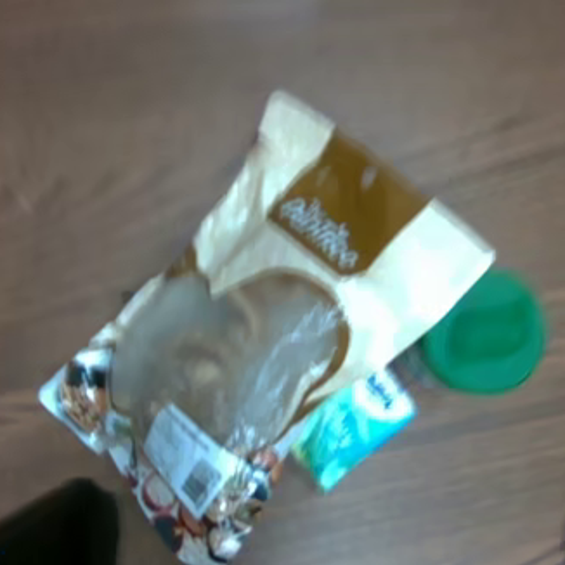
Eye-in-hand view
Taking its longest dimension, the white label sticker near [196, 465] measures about 4.8 centimeters.
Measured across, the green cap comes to 6.4 centimeters.
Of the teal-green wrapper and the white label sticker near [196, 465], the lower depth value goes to the white label sticker.
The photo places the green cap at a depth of 28.1 centimeters.
